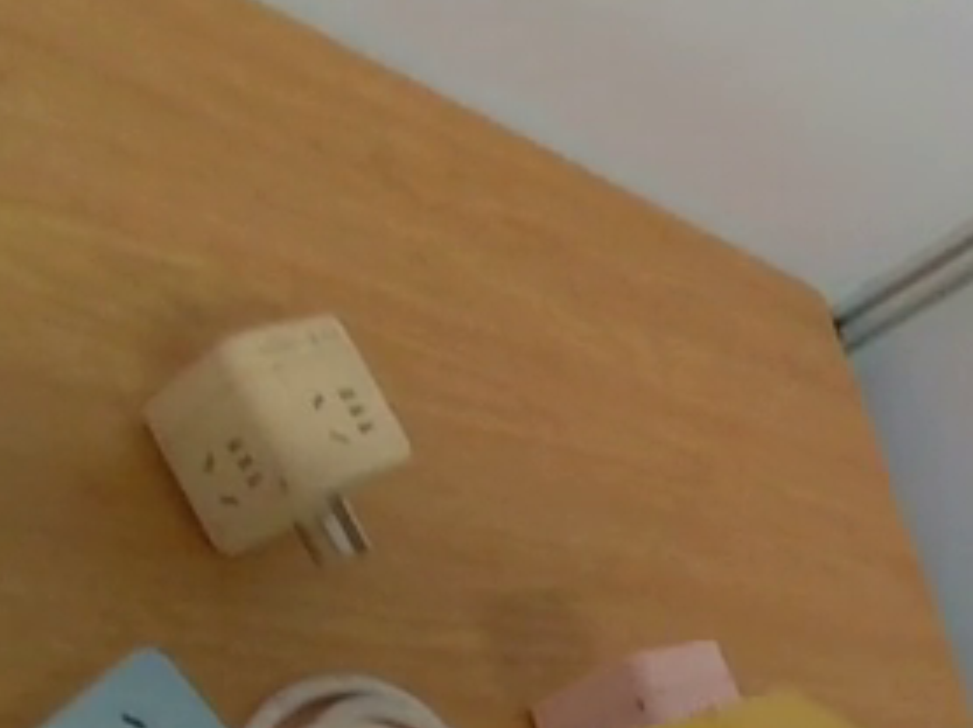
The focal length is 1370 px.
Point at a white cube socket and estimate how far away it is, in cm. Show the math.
Position in the image: (278, 421)
Opposite edges: (228, 341), (343, 553)
Span in the image = √((343 - 228)² + (553 - 341)²) = 241 px
Real span ≈ 8.2 cm
Distance from the camera = focal length · real span / span in the image = 1370 · 8.2 / 241 = 46.6 cm
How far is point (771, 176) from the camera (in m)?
0.849
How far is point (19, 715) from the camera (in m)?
0.378
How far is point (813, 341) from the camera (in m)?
0.927
